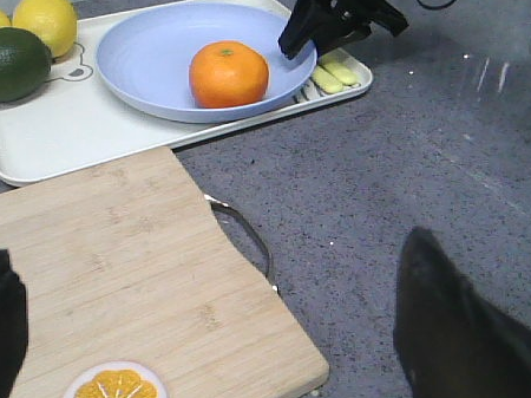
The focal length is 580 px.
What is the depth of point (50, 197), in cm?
44.7
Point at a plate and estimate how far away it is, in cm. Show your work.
Location: (144, 57)
Opposite edges: (97, 62), (315, 62)
Size in pixels = 315 - 97 = 218 px
Physical size ≈ 22.0 cm
Distance from the camera = focal length * physical size / size in pixels = 580 * 22.0 / 218 = 58.5 cm
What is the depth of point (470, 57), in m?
0.649
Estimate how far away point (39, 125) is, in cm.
54.2
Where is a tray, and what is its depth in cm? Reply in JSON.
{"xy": [73, 125], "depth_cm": 54.2}
